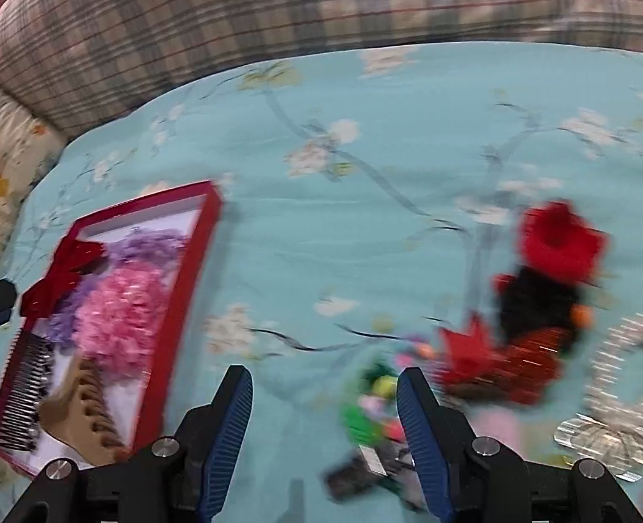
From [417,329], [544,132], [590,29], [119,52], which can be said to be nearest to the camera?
[417,329]

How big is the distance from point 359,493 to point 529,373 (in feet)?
0.337

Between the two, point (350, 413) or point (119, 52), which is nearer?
point (350, 413)

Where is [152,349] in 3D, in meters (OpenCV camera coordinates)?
(-0.114, 0.059, 0.231)

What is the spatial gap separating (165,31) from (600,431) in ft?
1.933

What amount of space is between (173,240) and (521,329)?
267 millimetres

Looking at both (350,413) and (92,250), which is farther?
(92,250)

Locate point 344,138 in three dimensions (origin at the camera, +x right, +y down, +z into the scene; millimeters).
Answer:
(22, -114, 337)

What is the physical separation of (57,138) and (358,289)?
0.671m

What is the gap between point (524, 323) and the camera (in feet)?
0.542

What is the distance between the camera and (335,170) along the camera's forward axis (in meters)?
0.325

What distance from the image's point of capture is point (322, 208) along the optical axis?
310 millimetres

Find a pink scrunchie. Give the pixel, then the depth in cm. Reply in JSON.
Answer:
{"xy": [124, 311], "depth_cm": 24.9}

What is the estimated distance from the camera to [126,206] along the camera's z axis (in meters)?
0.366

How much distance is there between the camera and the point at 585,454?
0.124 metres

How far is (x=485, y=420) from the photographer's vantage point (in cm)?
14.2

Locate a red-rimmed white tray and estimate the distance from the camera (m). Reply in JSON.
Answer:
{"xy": [182, 299], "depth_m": 0.272}

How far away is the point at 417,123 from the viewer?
313 millimetres

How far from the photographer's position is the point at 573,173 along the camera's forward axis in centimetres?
22.0
